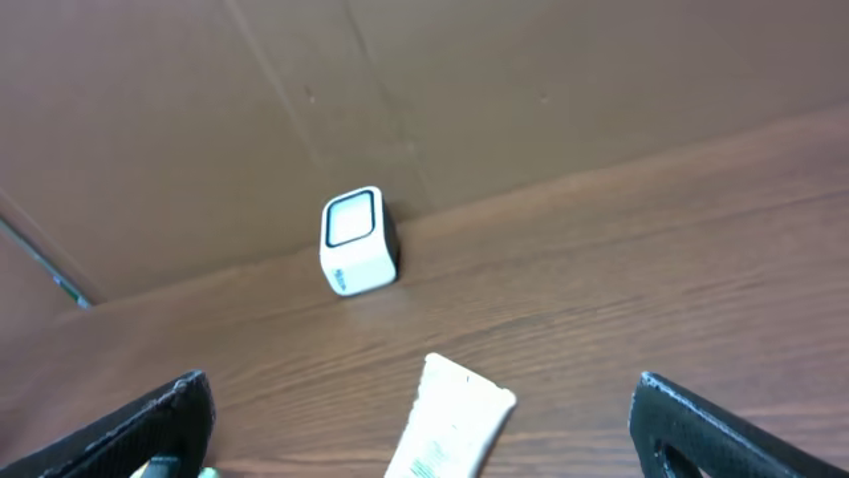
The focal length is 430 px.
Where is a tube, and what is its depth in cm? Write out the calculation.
Pixel: (464, 405)
Edges: (410, 415), (492, 443)
Size in pixels = sqrt((492 - 410)^2 + (443 - 415)^2) = 87 px
Real size: about 6.6 cm
Distance = focal length * real size / size in pixels = 430 * 6.6 / 87 = 32.6 cm
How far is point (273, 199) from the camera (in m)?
0.711
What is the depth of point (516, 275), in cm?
47.6
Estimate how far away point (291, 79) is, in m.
0.587
